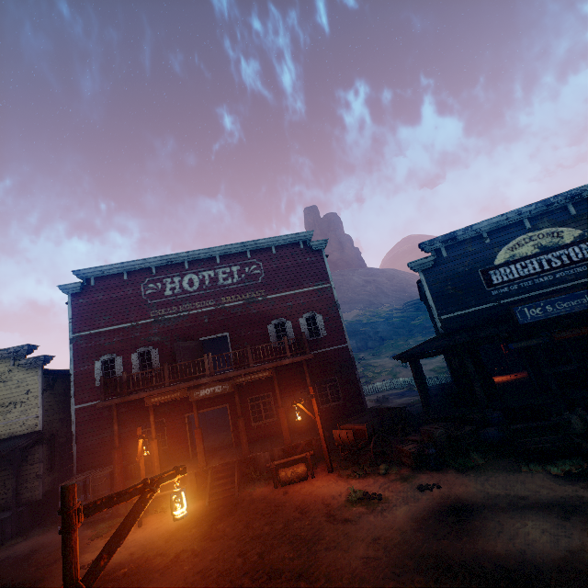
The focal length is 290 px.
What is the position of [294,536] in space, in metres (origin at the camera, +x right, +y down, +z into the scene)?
(0.01, 6.51, 7.91)

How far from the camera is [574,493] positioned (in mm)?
6836

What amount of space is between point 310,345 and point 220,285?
679 cm

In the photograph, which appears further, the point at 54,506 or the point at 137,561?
the point at 54,506

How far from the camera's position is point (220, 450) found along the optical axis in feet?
53.1

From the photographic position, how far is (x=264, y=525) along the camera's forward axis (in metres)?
8.84

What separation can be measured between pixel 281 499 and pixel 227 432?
507 inches

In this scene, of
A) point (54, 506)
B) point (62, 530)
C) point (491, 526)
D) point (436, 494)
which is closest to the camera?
point (62, 530)

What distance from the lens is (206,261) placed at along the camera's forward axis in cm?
1903

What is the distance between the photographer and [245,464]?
13531 mm

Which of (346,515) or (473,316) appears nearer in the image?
(346,515)

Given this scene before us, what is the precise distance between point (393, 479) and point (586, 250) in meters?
12.6

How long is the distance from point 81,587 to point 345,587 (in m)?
4.68

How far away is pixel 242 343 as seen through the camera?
1777 centimetres

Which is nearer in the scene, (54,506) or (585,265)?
(585,265)

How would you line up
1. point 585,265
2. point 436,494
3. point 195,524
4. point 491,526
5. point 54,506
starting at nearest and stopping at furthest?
point 491,526, point 436,494, point 195,524, point 585,265, point 54,506

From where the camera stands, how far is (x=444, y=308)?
14547 mm

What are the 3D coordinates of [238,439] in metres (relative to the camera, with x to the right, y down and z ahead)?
(-3.08, 8.08, 16.31)

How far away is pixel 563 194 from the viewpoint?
42.6 ft

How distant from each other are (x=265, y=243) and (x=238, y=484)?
13391 millimetres

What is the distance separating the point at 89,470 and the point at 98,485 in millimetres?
2270

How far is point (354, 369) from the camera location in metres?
17.9

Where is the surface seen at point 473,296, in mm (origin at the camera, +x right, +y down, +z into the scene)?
(8625, 110, 14117)
